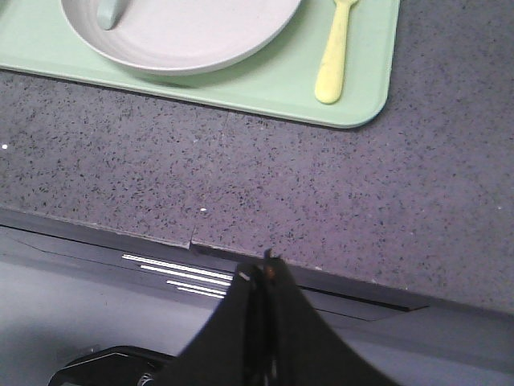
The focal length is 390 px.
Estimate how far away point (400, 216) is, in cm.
29.4
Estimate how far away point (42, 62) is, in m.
0.360
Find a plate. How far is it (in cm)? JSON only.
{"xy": [161, 36], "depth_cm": 36.3}
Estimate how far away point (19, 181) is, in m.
0.320
